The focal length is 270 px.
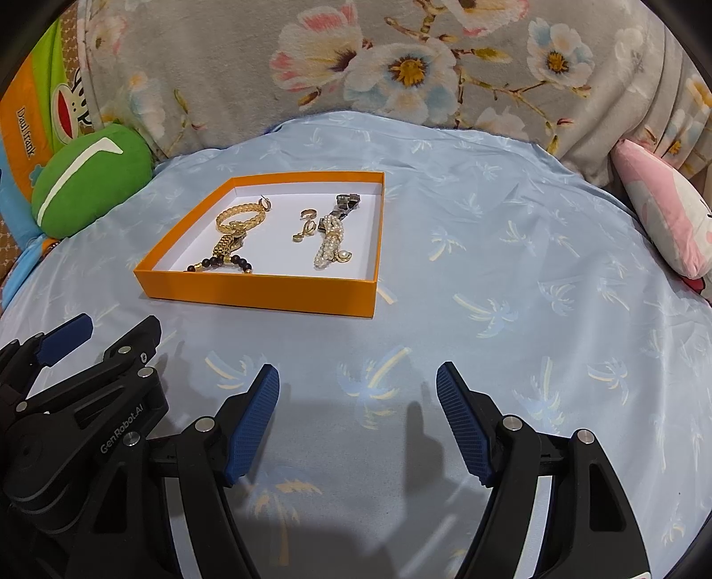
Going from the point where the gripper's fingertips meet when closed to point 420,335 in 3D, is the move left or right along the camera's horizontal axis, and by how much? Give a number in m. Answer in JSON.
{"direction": "right", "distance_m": 0.040}

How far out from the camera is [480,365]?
0.15 metres

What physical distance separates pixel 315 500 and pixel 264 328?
4.54 inches

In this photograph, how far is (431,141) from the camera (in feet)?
1.32

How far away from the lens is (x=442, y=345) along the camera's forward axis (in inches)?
6.58

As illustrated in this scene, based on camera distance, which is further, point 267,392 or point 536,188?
point 536,188

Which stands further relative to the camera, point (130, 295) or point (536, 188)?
point (536, 188)

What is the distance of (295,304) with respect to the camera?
0.611 feet

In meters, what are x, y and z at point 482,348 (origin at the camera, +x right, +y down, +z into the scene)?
(0.080, 0.032, 0.164)

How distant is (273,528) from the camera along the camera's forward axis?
9.0 cm

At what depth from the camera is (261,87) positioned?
1.331 feet

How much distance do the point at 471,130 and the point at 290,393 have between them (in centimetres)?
58.2

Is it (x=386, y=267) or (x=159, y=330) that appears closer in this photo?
(x=159, y=330)

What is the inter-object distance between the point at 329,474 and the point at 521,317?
16.8 centimetres

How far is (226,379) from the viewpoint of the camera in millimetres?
150

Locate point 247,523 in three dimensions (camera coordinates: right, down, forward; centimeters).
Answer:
(-5.3, 10.6, 9.1)

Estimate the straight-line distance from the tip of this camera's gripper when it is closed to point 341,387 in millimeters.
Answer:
25

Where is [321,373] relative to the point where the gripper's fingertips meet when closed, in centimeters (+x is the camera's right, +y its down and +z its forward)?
(-2.2, 0.6, 2.6)

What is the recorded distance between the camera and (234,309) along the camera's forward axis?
0.19 m

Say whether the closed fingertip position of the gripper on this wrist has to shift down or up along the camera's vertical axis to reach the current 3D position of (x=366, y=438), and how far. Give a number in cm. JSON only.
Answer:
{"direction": "down", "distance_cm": 3.4}

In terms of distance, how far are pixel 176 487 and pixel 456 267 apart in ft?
0.84

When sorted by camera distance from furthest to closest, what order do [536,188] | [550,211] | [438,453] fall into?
1. [536,188]
2. [550,211]
3. [438,453]

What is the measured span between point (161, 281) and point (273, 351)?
0.376 ft

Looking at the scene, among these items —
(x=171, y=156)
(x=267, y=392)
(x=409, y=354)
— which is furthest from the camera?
(x=171, y=156)

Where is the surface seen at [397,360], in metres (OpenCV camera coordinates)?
(0.024, 0.037, 0.161)

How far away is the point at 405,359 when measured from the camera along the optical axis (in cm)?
16.1

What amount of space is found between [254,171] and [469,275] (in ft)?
1.22
